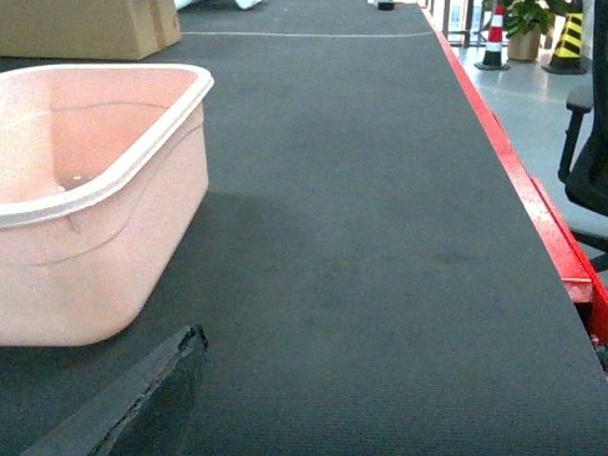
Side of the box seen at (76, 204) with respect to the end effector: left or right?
Left
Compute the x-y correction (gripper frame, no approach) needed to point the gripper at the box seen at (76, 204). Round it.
18 centimeters to the left / 7 centimeters down
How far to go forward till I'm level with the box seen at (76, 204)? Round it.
18 centimeters
